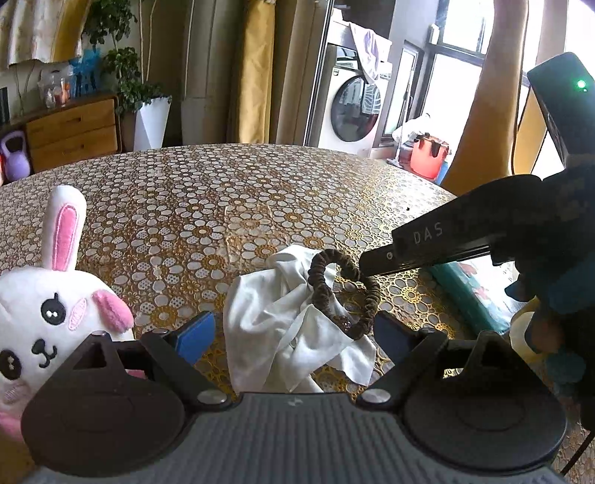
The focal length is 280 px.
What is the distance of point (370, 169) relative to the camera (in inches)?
18.57

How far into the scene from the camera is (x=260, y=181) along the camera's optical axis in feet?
1.200

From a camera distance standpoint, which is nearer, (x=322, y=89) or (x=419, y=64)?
(x=322, y=89)

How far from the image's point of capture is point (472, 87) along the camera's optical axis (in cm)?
183.6

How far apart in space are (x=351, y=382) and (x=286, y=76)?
145.4 cm

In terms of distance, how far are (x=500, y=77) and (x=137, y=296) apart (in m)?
0.848

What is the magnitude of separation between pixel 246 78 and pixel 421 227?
1.378 m

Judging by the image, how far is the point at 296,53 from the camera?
1.193m

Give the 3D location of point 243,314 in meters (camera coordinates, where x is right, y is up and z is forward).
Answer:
(-0.034, -0.045, 0.169)

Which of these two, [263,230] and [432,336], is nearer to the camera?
[432,336]

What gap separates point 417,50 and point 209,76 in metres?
1.834

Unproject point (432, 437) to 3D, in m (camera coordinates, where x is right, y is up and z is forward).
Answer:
(0.026, -0.037, 0.039)

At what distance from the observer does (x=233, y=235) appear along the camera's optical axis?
0.263 meters

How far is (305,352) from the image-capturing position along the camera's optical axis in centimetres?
14.8

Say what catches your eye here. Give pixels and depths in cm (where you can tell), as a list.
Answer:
- brown ruched fabric hair scrunchie (344, 294)
- gold floral lace tabletop (222, 193)
- crumpled white cloth (293, 328): 15.8 cm

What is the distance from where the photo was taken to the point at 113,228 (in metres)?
0.242

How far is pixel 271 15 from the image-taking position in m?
1.054

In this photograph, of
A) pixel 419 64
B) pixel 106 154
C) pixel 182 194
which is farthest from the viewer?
pixel 419 64
